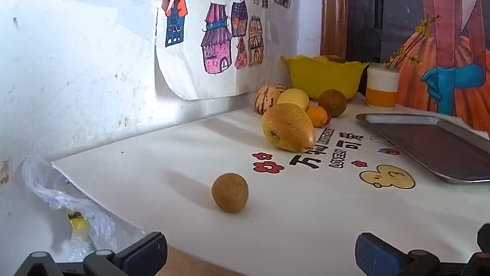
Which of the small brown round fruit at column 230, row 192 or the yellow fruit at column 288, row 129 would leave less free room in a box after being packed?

the yellow fruit

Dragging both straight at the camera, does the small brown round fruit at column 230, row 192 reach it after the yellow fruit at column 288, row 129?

no

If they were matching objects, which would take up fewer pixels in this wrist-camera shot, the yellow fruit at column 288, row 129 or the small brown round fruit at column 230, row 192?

the yellow fruit

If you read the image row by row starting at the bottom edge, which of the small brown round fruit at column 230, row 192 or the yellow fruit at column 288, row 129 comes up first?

the small brown round fruit

